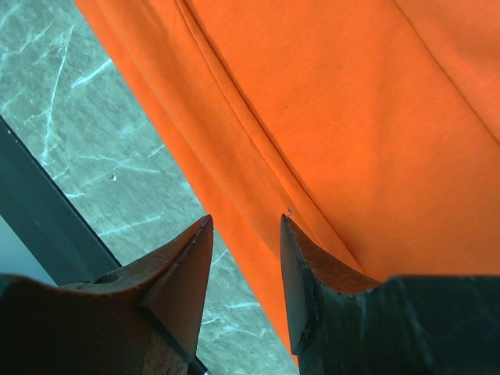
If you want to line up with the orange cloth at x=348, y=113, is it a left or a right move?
right
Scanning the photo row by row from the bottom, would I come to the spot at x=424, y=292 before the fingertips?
yes
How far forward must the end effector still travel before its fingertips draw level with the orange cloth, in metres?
0.057
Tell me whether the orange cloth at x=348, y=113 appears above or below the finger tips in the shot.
above
